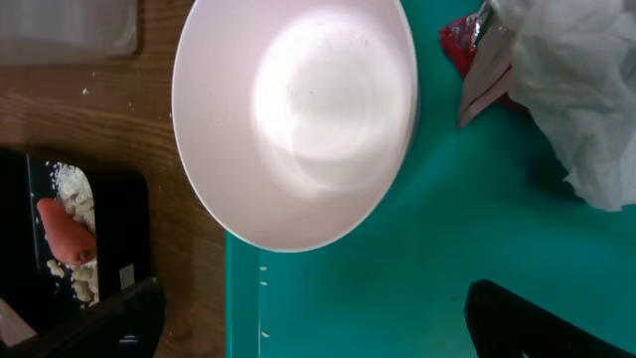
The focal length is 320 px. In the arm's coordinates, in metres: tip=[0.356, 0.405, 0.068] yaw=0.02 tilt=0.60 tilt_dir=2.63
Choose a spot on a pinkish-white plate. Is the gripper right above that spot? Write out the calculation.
Pinkish-white plate: pixel (294, 81)
Where the gripper would land: (390, 233)
Gap right in the picture ≈ -0.054 m
Gap up in the picture ≈ 0.075 m
Picture right, in the arm's axes = (cos(yaw), sin(yaw)) = (cos(0.02), sin(0.02)) = (1.000, 0.020)
Picture up, in the arm's axes = (-sin(yaw), cos(yaw)) = (-0.020, 1.000)
Move = gap right × picture right + gap up × picture up = -0.054 × (1.000, 0.020) + 0.075 × (-0.020, 1.000) = (-0.056, 0.074) m
Target = tip + move = (0.356, 0.405) + (-0.056, 0.074) = (0.300, 0.479) m
Distance to move = √((-0.056)² + 0.074²) = 0.093 m
Lined up (within 0.02 m)? 0.093 ≥ 0.02, so no
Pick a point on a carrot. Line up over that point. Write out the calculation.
Carrot: pixel (72, 240)
Where the gripper would land: (390, 233)
Gap right in the picture ≈ -0.262 m
Gap up in the picture ≈ -0.043 m
Picture right, in the arm's axes = (cos(yaw), sin(yaw)) = (cos(0.02), sin(0.02)) = (1.000, 0.020)
Picture up, in the arm's axes = (-sin(yaw), cos(yaw)) = (-0.020, 1.000)
Move = gap right × picture right + gap up × picture up = -0.262 × (1.000, 0.020) + (-0.043) × (-0.020, 1.000) = (-0.261, -0.048) m
Target = tip + move = (0.356, 0.405) + (-0.261, -0.048) = (0.095, 0.357) m
Distance to move = √((-0.261)² + (-0.048)²) = 0.265 m
Lined up already (within 0.02 m)? 0.265 ≥ 0.02, so no
